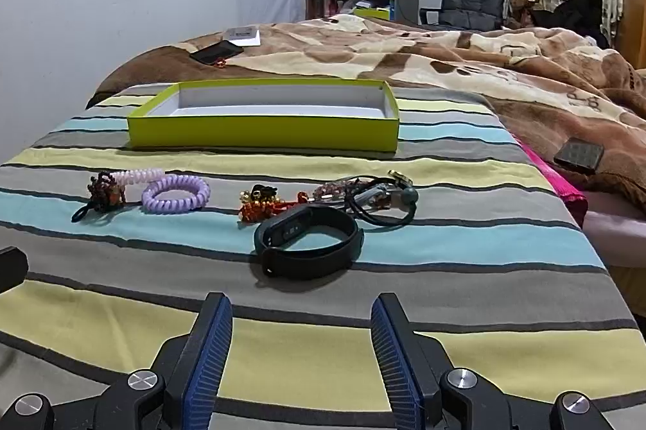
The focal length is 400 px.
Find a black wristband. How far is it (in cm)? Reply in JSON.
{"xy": [302, 265], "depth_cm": 21.4}
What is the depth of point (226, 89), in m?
0.500
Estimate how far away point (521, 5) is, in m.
1.980
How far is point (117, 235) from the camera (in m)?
0.253
